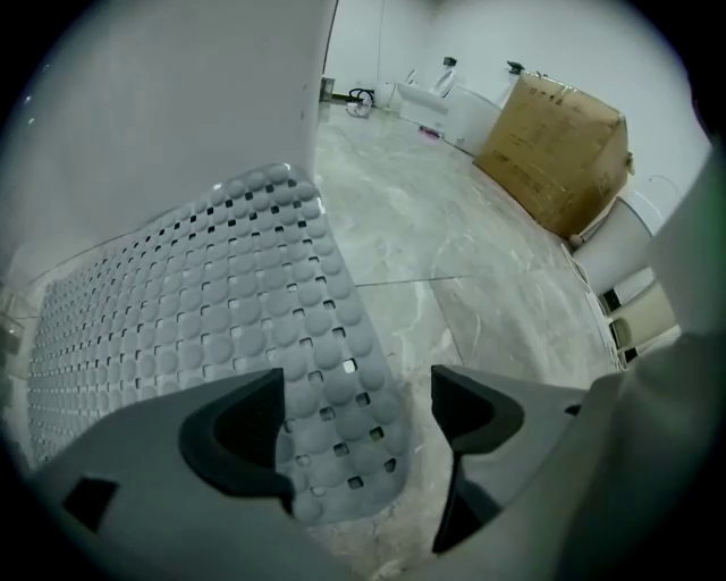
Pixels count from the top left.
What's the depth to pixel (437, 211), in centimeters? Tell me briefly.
I'd say 30 cm.
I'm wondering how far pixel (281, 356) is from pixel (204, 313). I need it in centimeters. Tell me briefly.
They're about 8 cm apart.
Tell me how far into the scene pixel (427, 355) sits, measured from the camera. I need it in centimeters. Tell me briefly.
Roughly 15 cm.
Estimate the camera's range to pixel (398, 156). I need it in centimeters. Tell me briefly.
I'd estimate 46 cm.
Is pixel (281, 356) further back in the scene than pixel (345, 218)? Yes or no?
no
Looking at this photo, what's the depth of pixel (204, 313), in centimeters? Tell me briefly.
12 cm, roughly.
